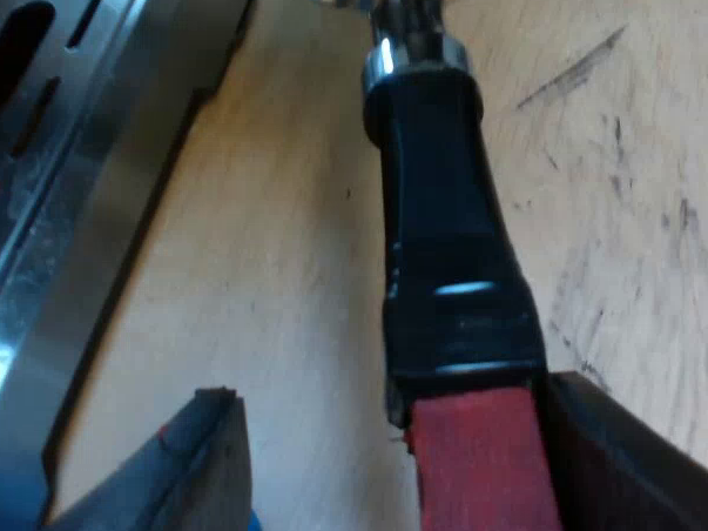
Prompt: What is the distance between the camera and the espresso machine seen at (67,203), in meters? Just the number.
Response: 0.24

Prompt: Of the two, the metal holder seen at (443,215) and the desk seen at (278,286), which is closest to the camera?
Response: metal holder

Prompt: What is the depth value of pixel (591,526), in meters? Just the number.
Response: 0.09

